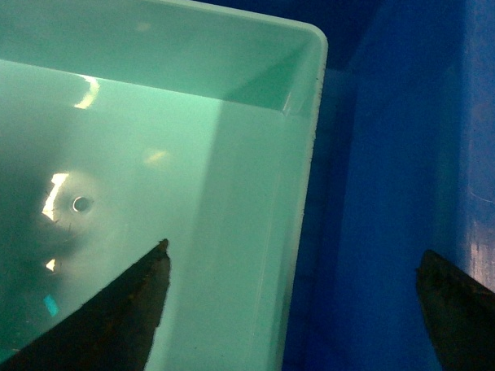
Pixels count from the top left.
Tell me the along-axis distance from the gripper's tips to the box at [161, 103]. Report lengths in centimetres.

approximately 16.6 centimeters

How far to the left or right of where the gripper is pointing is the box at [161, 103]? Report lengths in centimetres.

left 8.8 centimeters

